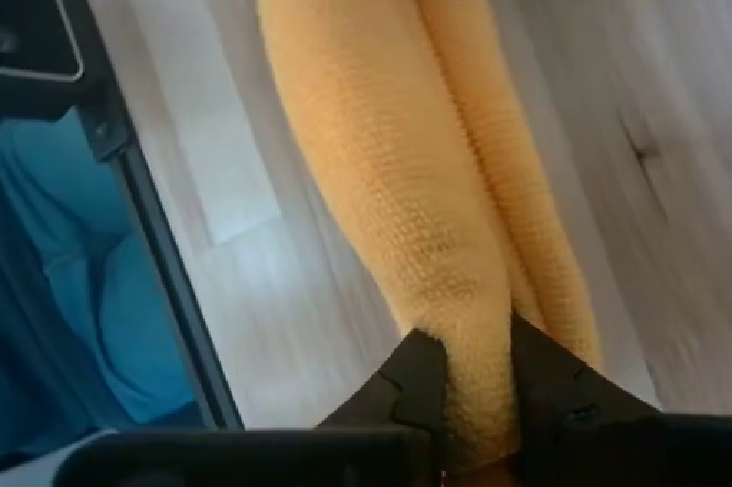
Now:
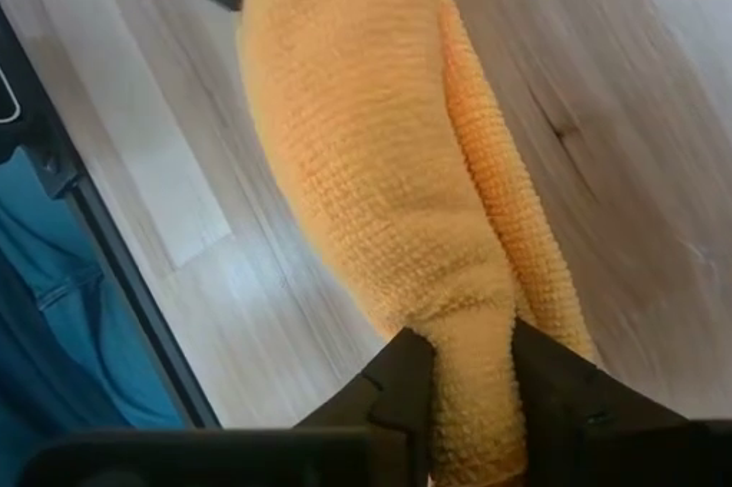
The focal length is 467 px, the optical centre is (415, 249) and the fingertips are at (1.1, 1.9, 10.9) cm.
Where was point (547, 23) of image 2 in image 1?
[645, 43]
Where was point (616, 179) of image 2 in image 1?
[692, 206]
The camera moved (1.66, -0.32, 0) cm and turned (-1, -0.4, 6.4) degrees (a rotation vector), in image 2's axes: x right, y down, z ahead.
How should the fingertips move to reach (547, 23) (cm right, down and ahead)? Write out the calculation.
In image 1: (645, 43)
Lens distortion: small
Corrected for the turn = (645, 43) rotated by (1, 0.4, -6.4) degrees = (626, 8)
Parallax in x = 626 - 547 = 79 px
Pixels from centre = 626 - 415 = 211 px
Depth = (focal length * move right - pixels from centre * move ahead) / parallax = (467 * 1.66 - 211 * 0) / 79 = (775.22 - 0) / 79 = 775.22 / 79 = 9.8 cm
Right of the camera = (x - centre x) * depth / focal length = (547 - 415) * 9.8 / 467 = 2.8 cm
Down from the camera = (y - centre y) * depth / focal length = (23 - 249) * 9.8 / 467 = -4.7 cm
Offset = (right, down, depth) - fingertips = (2.8, -4.7, 9.8) - (1.1, 1.9, 10.9) = (1.7, -6.6, -1.1) cm
Would closing now pinch that exact spot? no
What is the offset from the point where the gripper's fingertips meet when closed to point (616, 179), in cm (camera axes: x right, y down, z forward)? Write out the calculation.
In image 1: (692, 206)
Lens distortion: small
Corrected for the turn = (692, 206) rotated by (1, 0.4, -6.4) degrees = (690, 167)
Parallax in x = 690 - 616 = 74 px
Pixels from centre = 690 - 415 = 275 px
Depth = (focal length * move right - pixels from centre * move ahead) / parallax = (467 * 1.66 - 275 * 0) / 74 = (775.22 - 0) / 74 = 775.22 / 74 = 10.5 cm
Right of the camera = (x - centre x) * depth / focal length = (616 - 415) * 10.5 / 467 = 4.5 cm
Down from the camera = (y - centre y) * depth / focal length = (179 - 249) * 10.5 / 467 = -1.6 cm
Offset = (right, down, depth) - fingertips = (4.5, -1.6, 10.5) - (1.1, 1.9, 10.9) = (3.4, -3.5, -0.4) cm
Would closing now pinch that exact spot? no
